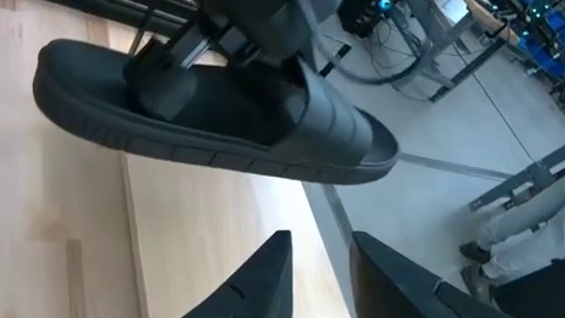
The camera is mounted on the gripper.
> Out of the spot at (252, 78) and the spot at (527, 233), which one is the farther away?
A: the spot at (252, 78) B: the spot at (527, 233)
B
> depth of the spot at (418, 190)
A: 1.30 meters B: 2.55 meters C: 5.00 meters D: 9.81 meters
B
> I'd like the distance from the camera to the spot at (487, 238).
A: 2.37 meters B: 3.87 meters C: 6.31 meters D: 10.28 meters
A
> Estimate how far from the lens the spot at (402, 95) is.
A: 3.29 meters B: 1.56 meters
A
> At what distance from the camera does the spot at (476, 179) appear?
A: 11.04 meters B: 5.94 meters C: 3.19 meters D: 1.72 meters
C
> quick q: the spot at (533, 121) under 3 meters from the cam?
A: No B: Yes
A
